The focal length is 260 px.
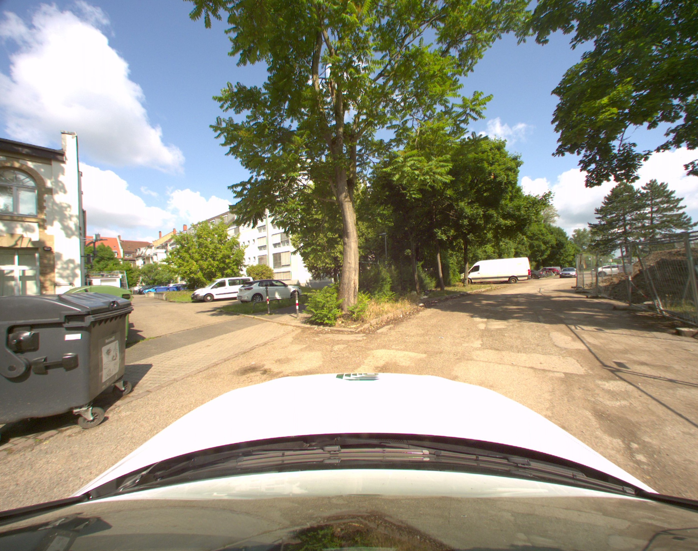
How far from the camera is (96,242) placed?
13.9 meters

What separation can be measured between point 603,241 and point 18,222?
77347mm

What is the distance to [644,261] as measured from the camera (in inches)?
261

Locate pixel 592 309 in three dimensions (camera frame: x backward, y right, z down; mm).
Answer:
(-8570, 7823, 1153)

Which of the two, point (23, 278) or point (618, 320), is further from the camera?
point (23, 278)

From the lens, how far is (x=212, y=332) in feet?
24.4

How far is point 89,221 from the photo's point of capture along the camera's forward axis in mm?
13116

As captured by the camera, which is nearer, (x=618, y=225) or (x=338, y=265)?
(x=338, y=265)

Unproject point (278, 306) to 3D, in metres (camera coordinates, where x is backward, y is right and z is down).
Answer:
(-12.98, -3.77, 1.61)

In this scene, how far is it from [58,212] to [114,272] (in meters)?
68.9

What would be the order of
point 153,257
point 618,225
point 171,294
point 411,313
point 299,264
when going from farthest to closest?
point 153,257, point 618,225, point 299,264, point 171,294, point 411,313

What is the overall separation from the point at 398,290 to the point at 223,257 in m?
22.2

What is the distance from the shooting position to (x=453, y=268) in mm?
28347

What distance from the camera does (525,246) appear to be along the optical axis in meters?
47.1

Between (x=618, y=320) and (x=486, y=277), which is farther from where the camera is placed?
(x=486, y=277)

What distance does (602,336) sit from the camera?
5.47 m

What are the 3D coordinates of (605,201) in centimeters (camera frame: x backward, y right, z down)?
(-5519, 5317, -1510)

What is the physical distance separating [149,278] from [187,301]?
57671 millimetres

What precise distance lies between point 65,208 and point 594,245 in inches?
3089

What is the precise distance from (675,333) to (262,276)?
124 feet

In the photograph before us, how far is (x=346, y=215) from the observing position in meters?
7.99

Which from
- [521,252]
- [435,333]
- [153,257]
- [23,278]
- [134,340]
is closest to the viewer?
[134,340]

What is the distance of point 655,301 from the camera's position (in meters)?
7.70
